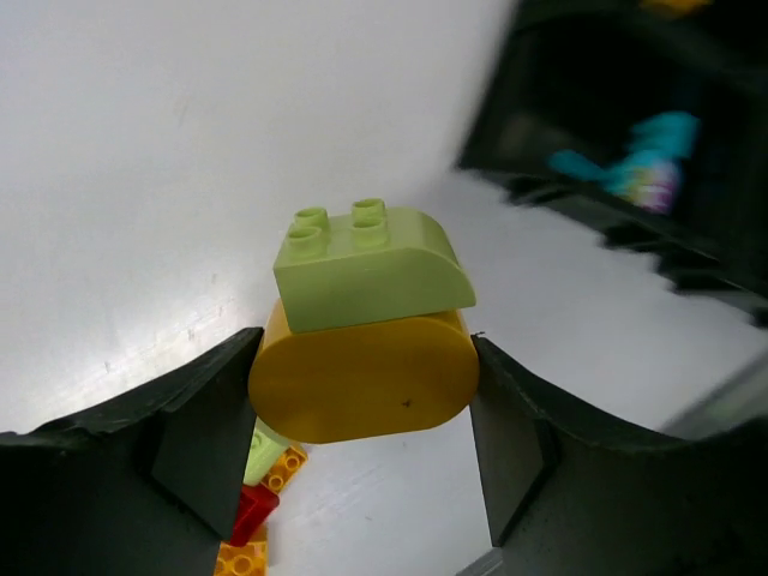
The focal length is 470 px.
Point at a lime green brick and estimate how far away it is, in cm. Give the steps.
Pixel: (369, 267)
Endpoints: (275, 275), (451, 248)
Span in pixels = √((451 − 275)² + (275 − 248)²) = 178 px
True span ≈ 4.5 cm
Depth = focal length × true span / span in pixels = 470 × 4.5 / 178 = 11.9 cm
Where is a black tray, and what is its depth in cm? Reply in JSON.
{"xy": [577, 84], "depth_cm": 36.3}
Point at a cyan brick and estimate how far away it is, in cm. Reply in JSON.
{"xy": [648, 162], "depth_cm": 34.5}
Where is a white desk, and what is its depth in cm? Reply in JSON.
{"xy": [144, 181], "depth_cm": 30.8}
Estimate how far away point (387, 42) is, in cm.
34.1
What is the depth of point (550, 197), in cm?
31.7
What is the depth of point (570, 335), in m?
0.37
